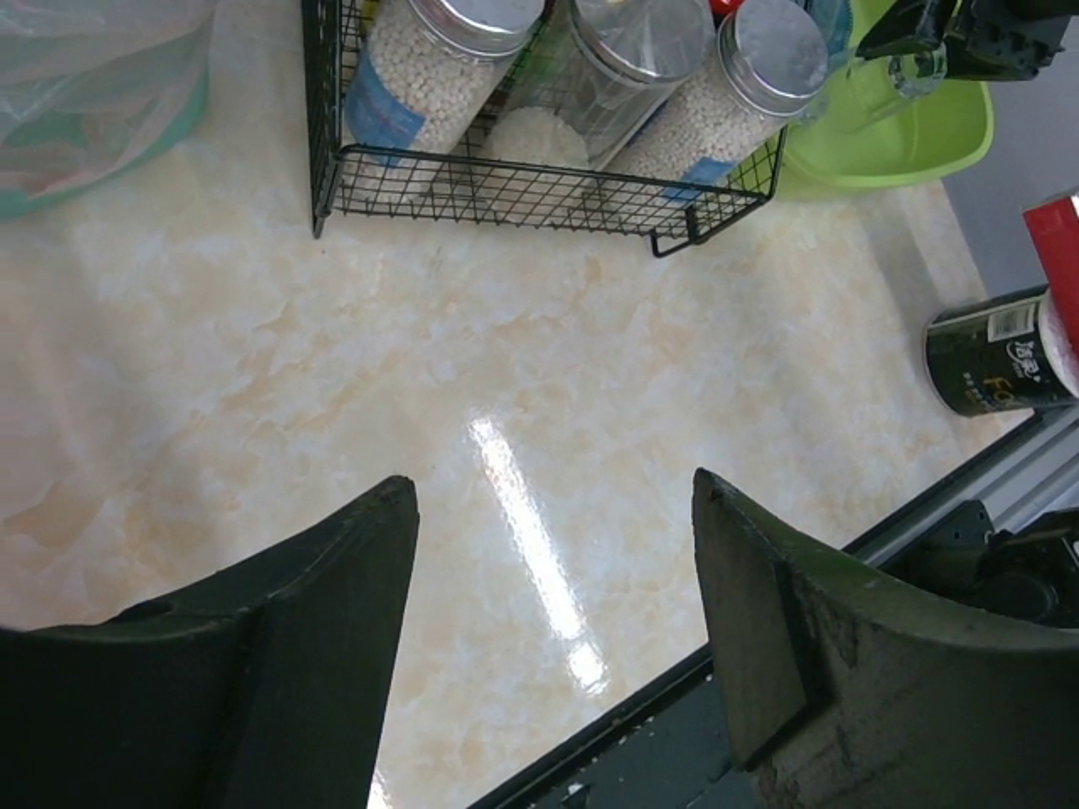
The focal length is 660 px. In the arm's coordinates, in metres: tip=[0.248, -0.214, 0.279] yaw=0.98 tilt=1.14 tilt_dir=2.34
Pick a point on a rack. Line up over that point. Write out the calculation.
Rack: at (545, 194)
Spot straight below the gripper: (371, 528)
Error right in the image ≈ 0.072 m
Error up in the image ≈ 0.184 m
Image right, in the arm's axes = (cos(yaw), sin(yaw)) = (cos(0.98), sin(0.98)) = (0.557, 0.830)
Image up, in the arm's axes = (-sin(yaw), cos(yaw)) = (-0.830, 0.557)
Move = error right × image right + error up × image up = 0.072 × (0.557, 0.830) + 0.184 × (-0.830, 0.557) = (-0.113, 0.162) m
New position = tip + move = (0.248, -0.214) + (-0.113, 0.162) = (0.135, -0.052) m
Distance to move = √((-0.113)² + 0.162²) = 0.198 m
Lined up before moving (within 0.02 m)? 0.198 ≥ 0.02, so no
